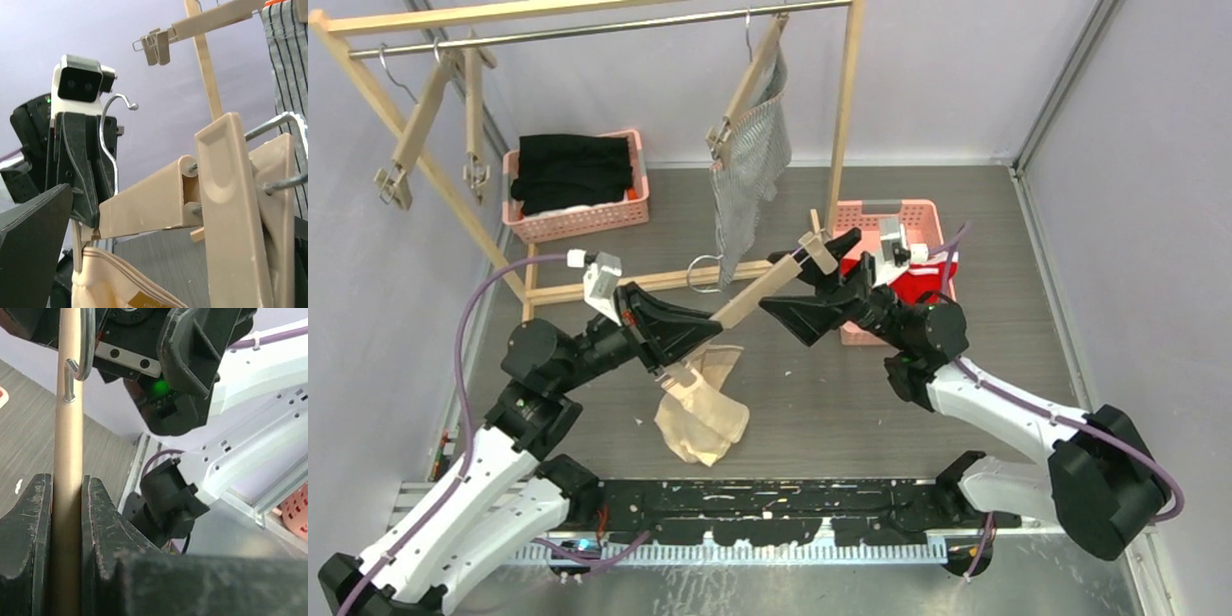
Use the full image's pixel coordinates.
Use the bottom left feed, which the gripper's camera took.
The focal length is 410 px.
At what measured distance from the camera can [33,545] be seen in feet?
0.270

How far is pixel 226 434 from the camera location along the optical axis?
0.553 metres

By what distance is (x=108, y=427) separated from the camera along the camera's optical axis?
882 millimetres

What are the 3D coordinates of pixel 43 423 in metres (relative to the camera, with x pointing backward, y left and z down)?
(-0.722, 0.200, -0.069)

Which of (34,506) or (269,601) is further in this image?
(34,506)

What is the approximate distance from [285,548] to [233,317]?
2.482 ft

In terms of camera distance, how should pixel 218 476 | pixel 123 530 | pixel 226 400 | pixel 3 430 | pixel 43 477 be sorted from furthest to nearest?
pixel 3 430 → pixel 218 476 → pixel 226 400 → pixel 43 477 → pixel 123 530

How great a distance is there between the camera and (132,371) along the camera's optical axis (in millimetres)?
252

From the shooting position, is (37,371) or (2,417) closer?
(2,417)

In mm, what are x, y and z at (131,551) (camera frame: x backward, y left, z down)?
(-83, 5, 18)

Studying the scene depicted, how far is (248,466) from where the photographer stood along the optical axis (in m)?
0.542

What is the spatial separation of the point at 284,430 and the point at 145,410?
0.216 m

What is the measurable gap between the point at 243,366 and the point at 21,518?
0.342 m

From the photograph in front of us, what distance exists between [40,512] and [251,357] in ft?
1.149

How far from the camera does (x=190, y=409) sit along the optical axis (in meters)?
0.367

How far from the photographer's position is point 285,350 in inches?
16.77

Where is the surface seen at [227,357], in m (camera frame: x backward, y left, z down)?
(-0.403, -0.068, -0.099)

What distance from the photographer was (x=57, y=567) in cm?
11.1

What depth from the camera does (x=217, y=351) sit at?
234mm

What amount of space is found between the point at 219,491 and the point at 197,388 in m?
0.344

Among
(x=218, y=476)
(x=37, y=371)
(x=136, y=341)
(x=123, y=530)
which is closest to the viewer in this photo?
(x=123, y=530)

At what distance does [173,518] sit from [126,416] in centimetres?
36.7

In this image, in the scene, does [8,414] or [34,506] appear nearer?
[34,506]
